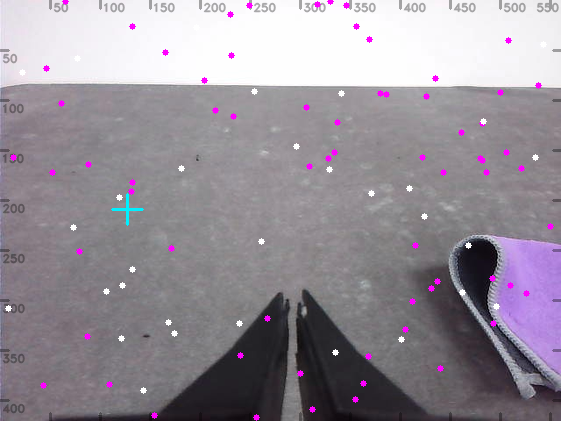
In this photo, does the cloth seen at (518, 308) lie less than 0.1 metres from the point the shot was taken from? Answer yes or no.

no

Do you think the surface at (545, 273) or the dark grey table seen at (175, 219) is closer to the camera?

The surface at (545, 273) is in front.

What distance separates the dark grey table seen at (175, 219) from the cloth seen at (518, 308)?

~0.274 metres

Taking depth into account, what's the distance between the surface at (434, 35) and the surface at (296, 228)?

Roughly 0.505 metres.

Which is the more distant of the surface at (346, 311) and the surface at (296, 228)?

The surface at (296, 228) is farther.

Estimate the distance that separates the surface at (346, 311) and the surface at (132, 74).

I'd say 0.581 metres.

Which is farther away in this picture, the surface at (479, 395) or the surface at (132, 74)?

It would be the surface at (132, 74).

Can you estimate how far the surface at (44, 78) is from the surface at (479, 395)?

They're about 0.747 metres apart.

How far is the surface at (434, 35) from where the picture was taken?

About 0.674 metres from the camera.

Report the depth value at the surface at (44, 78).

Somewhere near 0.661 metres.

